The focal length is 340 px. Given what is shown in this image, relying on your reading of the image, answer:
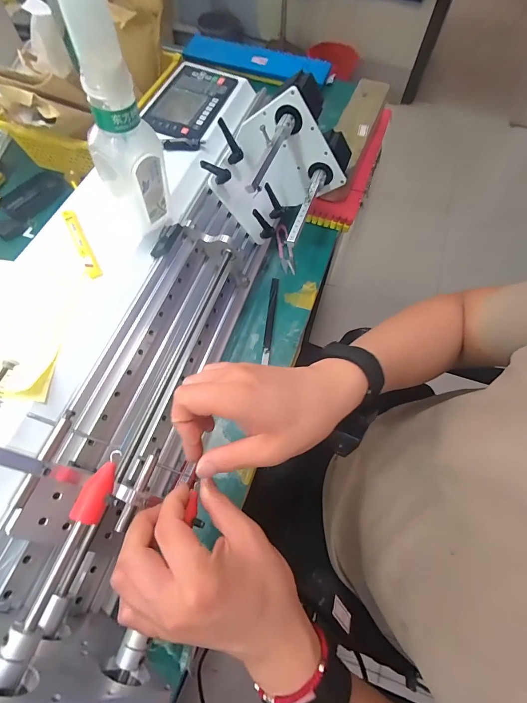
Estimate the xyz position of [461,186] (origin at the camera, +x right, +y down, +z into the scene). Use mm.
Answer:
(969, -805, 1658)

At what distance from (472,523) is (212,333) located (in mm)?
324

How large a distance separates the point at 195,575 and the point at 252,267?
42.1cm

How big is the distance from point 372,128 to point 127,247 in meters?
0.51

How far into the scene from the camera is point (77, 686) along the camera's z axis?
21.2 centimetres

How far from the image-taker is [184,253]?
1.398ft

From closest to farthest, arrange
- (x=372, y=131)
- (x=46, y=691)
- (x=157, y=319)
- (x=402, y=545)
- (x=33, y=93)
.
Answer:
(x=46, y=691) < (x=402, y=545) < (x=157, y=319) < (x=33, y=93) < (x=372, y=131)

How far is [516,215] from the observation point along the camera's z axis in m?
1.52

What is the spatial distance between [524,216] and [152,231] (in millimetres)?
1774

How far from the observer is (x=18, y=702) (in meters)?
0.18

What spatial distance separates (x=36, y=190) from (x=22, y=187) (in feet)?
0.07

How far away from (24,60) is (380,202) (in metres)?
1.49

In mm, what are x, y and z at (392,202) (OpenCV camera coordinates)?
(626, -720, 1642)

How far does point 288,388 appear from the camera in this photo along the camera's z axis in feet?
0.88

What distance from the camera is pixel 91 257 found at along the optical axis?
0.37 m

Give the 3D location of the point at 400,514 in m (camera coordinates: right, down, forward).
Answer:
(0.125, 0.147, 0.307)

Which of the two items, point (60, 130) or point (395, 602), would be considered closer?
point (395, 602)

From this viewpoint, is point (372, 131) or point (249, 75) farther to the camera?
point (249, 75)

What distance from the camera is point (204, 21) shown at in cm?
167.7

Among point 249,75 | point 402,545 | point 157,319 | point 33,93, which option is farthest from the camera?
point 249,75

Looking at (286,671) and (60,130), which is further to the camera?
(60,130)

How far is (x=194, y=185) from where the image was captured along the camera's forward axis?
0.49 metres

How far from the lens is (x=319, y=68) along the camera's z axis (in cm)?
81.0
